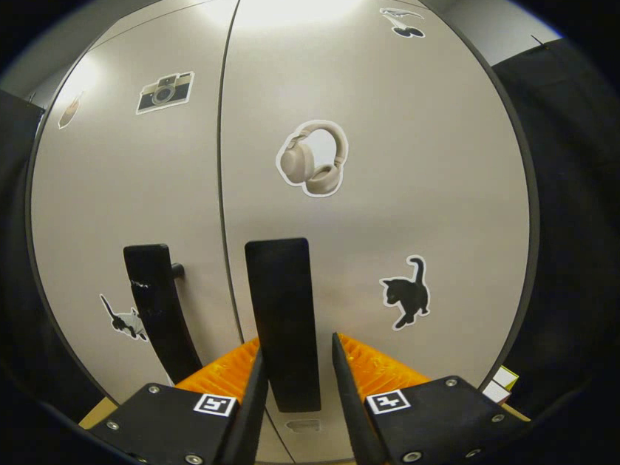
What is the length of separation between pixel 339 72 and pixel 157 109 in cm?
15.4

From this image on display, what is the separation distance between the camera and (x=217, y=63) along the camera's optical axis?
140mm

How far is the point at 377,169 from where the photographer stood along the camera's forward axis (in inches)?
5.89

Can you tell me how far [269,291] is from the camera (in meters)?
0.117

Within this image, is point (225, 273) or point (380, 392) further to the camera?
point (225, 273)

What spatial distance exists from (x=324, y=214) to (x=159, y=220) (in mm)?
119

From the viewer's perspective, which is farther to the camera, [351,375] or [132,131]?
[132,131]

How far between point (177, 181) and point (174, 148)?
30 millimetres

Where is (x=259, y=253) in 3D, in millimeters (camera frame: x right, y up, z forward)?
(-25, -12, 114)

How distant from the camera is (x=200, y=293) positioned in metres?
0.151

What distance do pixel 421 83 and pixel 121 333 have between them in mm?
379

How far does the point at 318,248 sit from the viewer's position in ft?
0.496

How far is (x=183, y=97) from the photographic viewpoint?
0.141 meters

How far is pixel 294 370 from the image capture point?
0.121m

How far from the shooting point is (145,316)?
109 millimetres

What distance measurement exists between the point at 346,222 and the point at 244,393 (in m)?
0.126

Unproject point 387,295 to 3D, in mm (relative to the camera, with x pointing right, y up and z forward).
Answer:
(55, -51, 156)

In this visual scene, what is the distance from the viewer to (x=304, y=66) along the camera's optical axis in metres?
0.143

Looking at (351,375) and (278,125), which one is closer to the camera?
(351,375)

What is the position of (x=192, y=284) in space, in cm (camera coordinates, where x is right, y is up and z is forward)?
(-8.4, -4.3, 15.1)
